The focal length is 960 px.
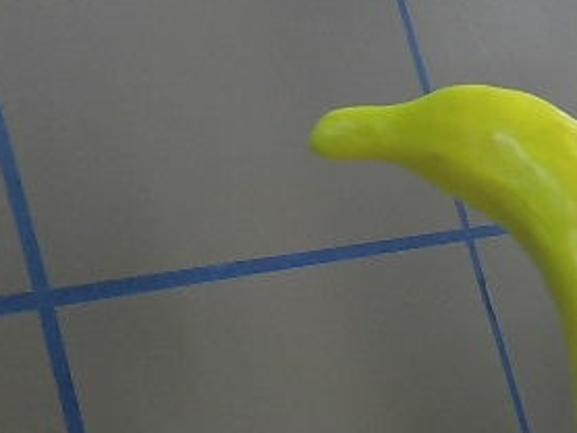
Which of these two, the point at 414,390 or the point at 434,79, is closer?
the point at 414,390

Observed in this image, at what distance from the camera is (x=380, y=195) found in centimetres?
72.9

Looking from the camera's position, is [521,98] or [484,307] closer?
[521,98]

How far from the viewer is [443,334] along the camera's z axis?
0.73 m

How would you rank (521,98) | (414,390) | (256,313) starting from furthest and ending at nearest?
(414,390) → (256,313) → (521,98)

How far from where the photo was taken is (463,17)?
88.4cm

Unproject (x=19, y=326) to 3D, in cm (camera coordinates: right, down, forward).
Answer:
(-14.0, 5.7, 50.0)

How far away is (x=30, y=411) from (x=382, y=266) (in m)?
0.30

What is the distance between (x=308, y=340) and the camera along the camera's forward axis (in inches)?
24.94

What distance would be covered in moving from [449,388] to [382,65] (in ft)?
0.86

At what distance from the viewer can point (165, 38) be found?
0.63m

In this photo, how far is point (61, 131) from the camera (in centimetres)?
55.6

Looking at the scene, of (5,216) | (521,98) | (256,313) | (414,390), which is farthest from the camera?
(414,390)

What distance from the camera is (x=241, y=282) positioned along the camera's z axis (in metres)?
0.61

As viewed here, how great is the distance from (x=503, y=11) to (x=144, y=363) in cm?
56.2

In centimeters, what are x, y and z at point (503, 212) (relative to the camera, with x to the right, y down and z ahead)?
(6.9, -0.1, 30.8)

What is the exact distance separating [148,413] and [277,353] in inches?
4.25

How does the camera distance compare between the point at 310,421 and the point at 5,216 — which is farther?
the point at 310,421

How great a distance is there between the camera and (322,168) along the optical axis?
0.70m

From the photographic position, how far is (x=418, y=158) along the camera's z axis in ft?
1.05

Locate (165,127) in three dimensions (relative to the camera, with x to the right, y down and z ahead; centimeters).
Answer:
(-7.7, -5.5, 60.8)

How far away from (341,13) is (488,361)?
0.30 meters

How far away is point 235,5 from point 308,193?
5.56 inches
